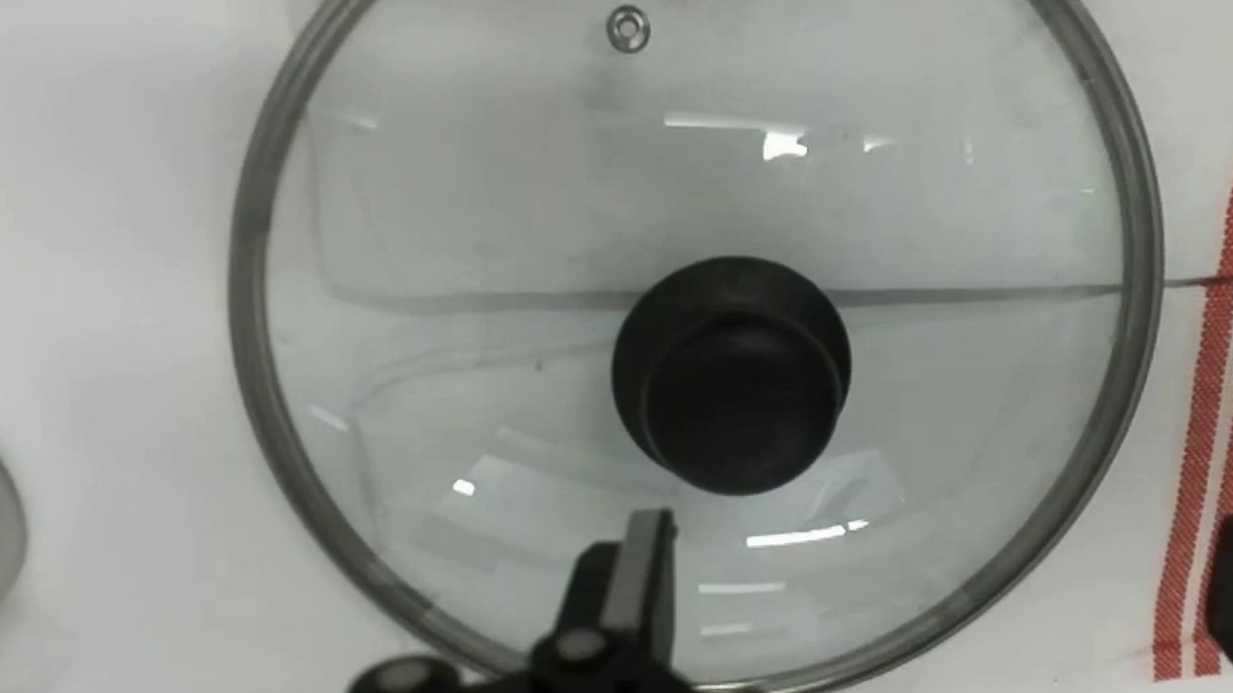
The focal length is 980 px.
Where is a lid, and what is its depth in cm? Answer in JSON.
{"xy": [701, 241], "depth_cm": 26.5}
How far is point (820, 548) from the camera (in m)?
0.303
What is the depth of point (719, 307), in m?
0.223
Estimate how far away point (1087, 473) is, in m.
0.295
